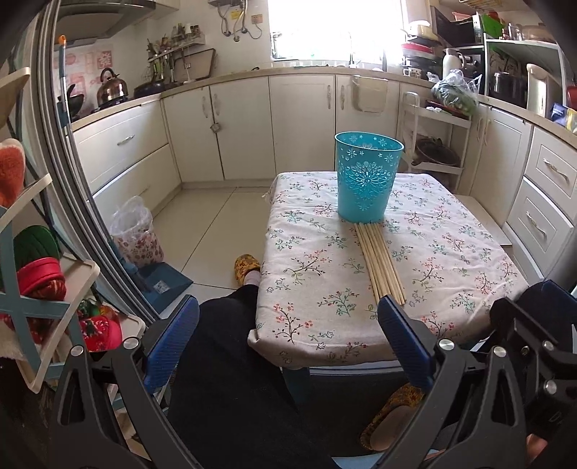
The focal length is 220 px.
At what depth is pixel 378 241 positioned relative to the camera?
385 millimetres

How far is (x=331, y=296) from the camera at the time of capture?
29.7 cm

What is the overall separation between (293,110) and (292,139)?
17.6cm

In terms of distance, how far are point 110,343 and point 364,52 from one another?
201.4 cm

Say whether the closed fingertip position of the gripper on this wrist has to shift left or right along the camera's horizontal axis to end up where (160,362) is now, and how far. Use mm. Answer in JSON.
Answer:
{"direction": "left", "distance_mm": 46}

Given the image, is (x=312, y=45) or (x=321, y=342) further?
(x=312, y=45)

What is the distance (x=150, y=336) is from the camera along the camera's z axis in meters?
0.07

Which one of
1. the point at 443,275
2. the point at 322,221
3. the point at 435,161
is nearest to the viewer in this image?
the point at 443,275

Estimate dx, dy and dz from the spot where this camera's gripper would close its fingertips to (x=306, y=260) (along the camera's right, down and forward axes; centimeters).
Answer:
(3.2, 0.6, 22.4)

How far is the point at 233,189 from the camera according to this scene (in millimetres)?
1501

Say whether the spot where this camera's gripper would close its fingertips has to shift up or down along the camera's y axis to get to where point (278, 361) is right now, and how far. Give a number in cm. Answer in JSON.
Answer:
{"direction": "down", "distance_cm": 12.6}

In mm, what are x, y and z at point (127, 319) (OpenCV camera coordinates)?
(-342, 181, 359)

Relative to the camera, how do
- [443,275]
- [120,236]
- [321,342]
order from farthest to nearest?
[120,236] → [443,275] → [321,342]

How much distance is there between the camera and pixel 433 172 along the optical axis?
1.02 meters

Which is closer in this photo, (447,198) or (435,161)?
(447,198)

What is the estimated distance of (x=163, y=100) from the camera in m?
1.11

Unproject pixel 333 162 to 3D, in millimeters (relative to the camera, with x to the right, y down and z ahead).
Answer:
(282, -443, 1288)

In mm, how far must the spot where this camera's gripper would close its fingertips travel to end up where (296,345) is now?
149

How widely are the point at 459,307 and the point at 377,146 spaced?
1.147 feet

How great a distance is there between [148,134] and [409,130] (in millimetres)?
1524

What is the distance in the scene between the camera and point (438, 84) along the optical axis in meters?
0.75

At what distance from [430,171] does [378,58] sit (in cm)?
99.1

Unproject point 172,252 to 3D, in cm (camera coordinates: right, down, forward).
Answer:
(-59.1, 8.8, 103.2)

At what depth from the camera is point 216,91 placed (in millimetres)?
1082

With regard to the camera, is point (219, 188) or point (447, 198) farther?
point (219, 188)

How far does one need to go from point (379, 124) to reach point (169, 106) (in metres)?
1.33

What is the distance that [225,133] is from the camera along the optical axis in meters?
1.25
